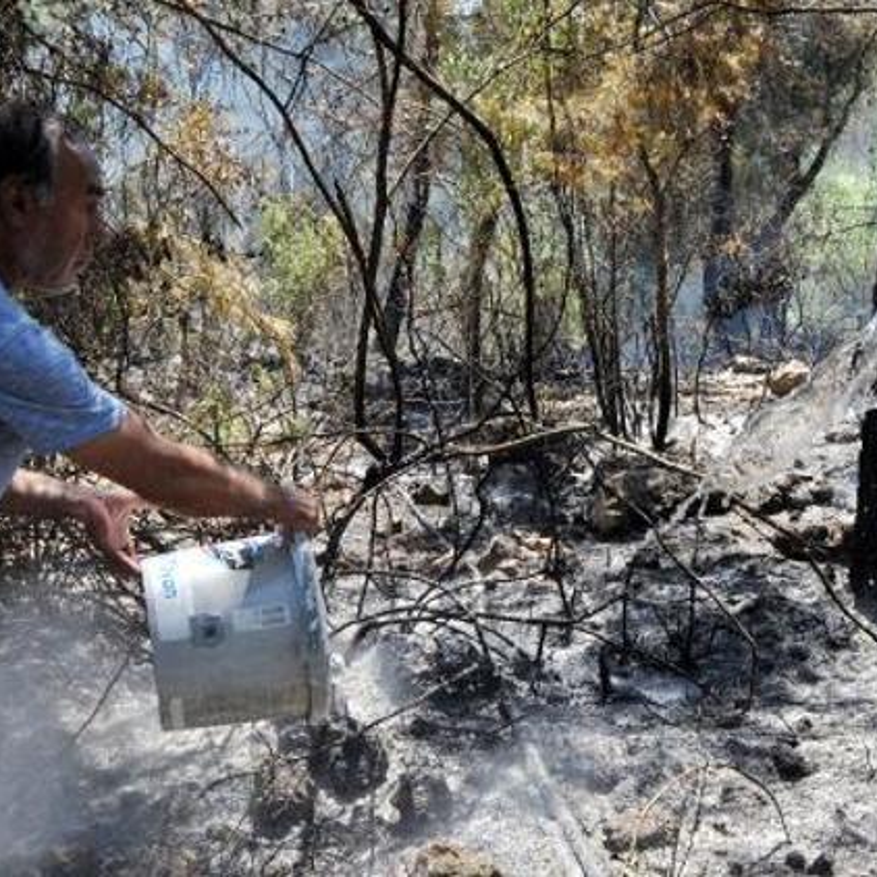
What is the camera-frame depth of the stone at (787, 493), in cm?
816.4
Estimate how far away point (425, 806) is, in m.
4.301
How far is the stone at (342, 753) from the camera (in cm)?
445.9
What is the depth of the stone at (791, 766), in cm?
458.2
